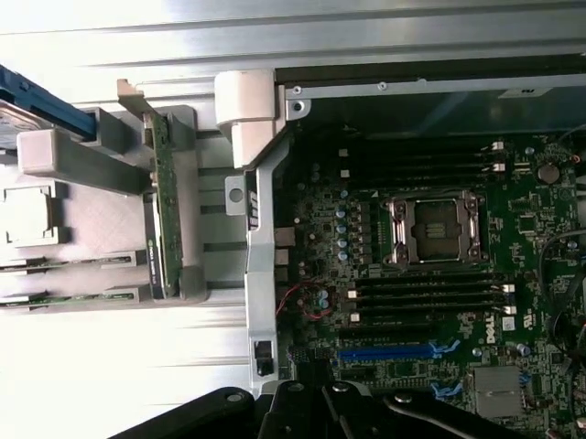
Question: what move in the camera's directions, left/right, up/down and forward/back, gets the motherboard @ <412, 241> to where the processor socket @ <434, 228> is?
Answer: 2.4 cm right, then 1.3 cm up, then 0.6 cm forward

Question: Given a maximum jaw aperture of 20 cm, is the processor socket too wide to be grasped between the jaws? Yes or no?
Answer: No

